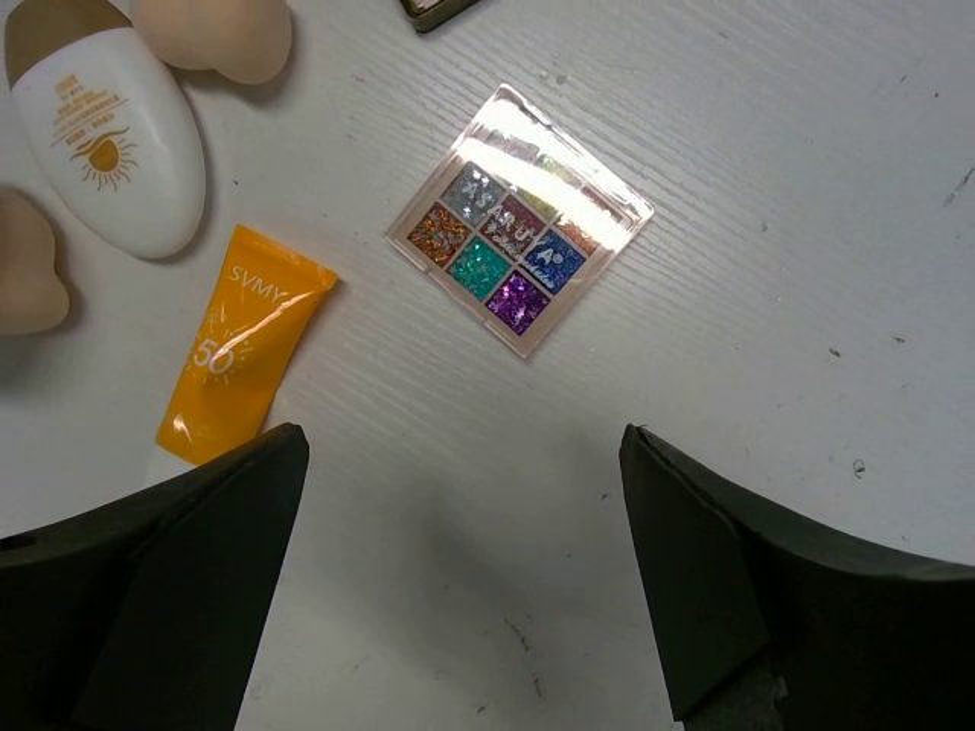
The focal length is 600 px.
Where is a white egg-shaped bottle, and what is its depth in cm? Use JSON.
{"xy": [104, 130], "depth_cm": 21.3}
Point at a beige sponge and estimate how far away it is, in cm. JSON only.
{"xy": [214, 34], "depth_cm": 19.7}
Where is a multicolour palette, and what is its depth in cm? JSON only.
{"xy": [521, 218], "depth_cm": 21.9}
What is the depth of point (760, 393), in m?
0.218
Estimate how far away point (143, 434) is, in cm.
25.0
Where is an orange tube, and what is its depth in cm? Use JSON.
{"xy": [244, 343], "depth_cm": 21.8}
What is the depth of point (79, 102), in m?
0.212
